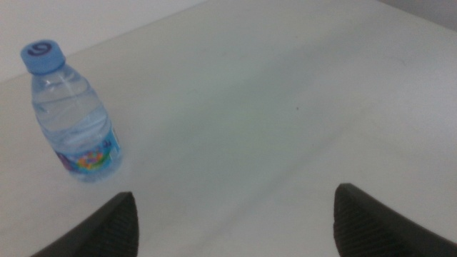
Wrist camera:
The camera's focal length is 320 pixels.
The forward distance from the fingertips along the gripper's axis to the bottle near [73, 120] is 7.9in.
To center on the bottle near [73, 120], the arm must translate left.
